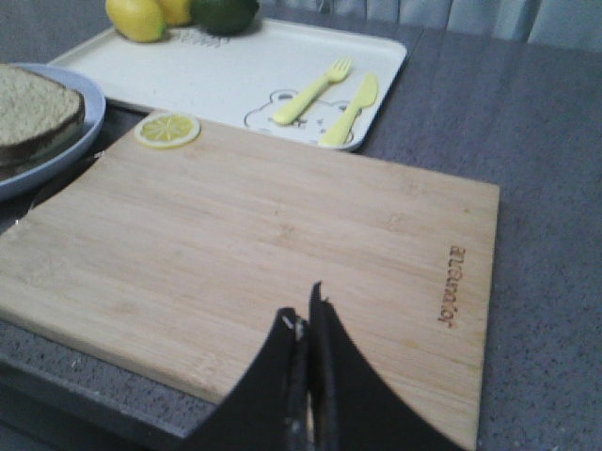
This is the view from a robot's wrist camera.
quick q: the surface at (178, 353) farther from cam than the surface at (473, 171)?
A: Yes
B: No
B
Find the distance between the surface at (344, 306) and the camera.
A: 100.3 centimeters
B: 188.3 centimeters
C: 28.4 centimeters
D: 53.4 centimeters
C
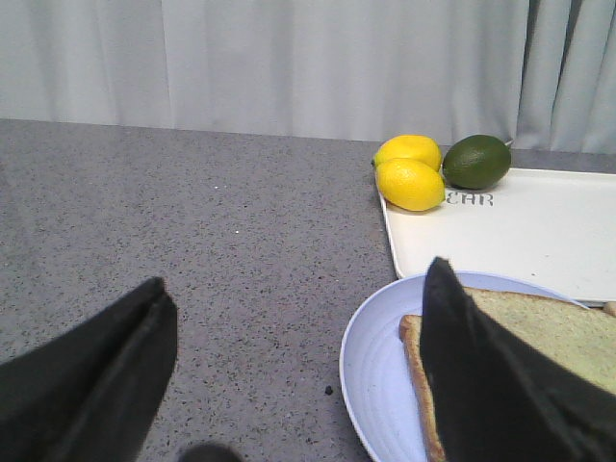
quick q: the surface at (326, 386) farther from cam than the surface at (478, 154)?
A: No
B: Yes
A
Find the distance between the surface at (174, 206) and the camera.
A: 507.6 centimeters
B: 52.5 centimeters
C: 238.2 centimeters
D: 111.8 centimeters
B
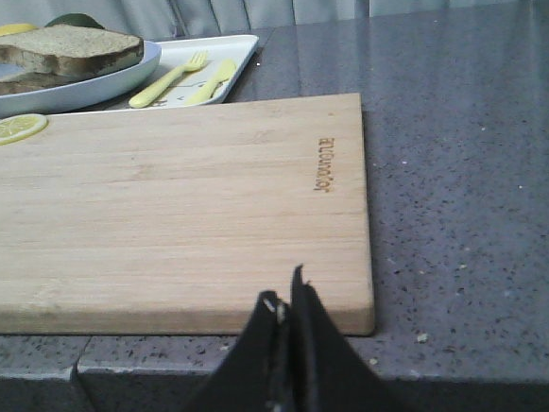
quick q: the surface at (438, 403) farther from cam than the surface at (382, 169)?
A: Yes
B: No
B
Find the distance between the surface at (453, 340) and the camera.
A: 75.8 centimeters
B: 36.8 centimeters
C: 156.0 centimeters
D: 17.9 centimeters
D
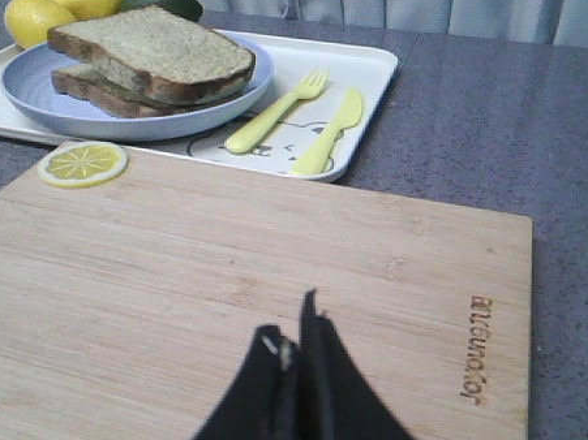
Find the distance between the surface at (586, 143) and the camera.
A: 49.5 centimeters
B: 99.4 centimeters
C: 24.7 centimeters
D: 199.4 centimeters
A
